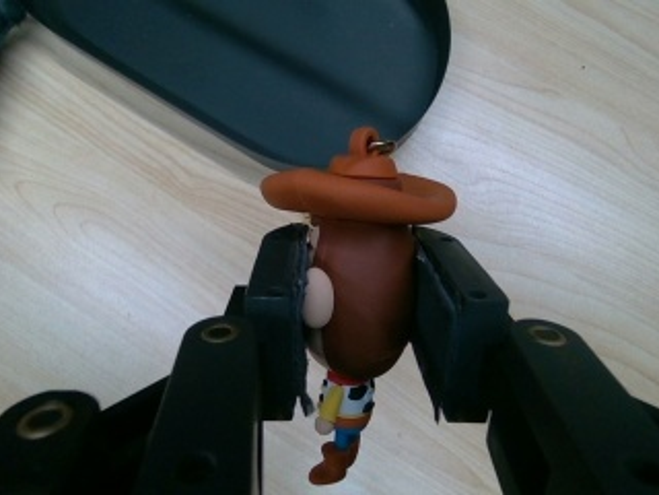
**Question:** Which one is more in the foreground, the cowboy keychain at pixel (359, 300) or point (604, 322)?
**Answer:** the cowboy keychain at pixel (359, 300)

**Question:** Length of the straight line joining the cowboy keychain at pixel (359, 300) and point (649, 306)?
**Answer:** about 0.265 m

**Question:** Find the distance between point (196, 236) and the camera.
**Answer:** about 0.279 m

**Question:** Please verify whether the lens is less than 0.21 m from point (23, 89). Reply YES or NO.
**Answer:** NO

**Question:** In this image, is point (505, 54) over 0.23 m away from the camera? Reply YES or NO.
**Answer:** YES

**Question:** Estimate how far point (23, 89) lies from point (505, 54) in the physical scene.
**Answer:** about 0.313 m

**Question:** How far back from the lens is point (649, 306)?
**Answer:** about 0.274 m

**Question:** Measure point (81, 199) to point (196, 236), straight line.
**Answer:** about 0.079 m

